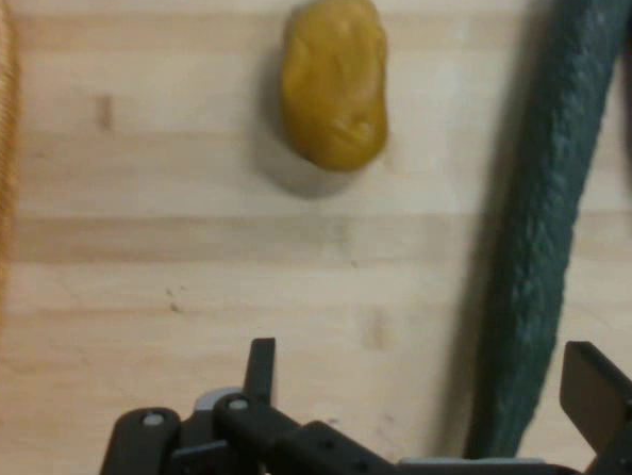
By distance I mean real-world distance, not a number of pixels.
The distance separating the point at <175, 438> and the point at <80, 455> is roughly 23 cm.
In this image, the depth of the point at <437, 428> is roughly 33 cm.
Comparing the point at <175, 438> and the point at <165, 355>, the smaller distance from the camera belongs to the point at <175, 438>.
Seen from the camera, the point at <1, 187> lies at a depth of 28 cm.
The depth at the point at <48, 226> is 34 cm.
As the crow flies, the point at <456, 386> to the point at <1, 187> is 24 cm.
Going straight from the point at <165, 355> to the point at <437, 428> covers 14 cm.
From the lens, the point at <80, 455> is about 32 cm away.
